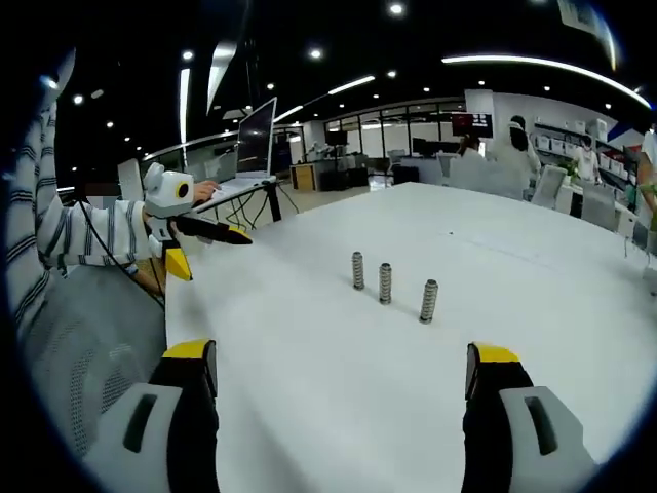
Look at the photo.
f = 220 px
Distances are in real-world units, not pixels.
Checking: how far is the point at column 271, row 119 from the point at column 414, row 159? Best guess: 181.3 inches.
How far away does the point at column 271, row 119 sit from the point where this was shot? 19.8 inches or so.
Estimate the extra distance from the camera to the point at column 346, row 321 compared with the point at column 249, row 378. Looks like 2.8 inches.
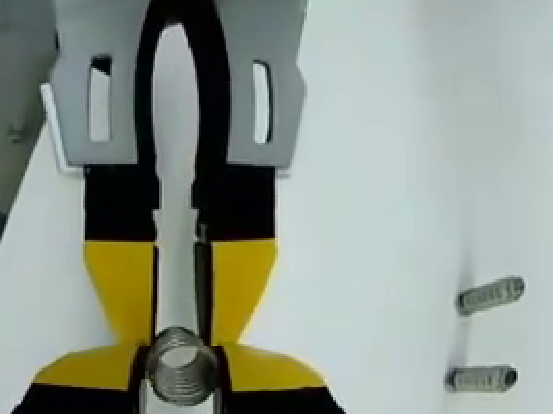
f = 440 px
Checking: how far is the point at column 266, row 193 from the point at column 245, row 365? Best guess: 2.2 inches.
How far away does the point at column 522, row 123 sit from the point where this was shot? 13.5 inches or so.
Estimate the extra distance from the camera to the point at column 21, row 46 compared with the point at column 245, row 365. Looks like 6.3 inches.
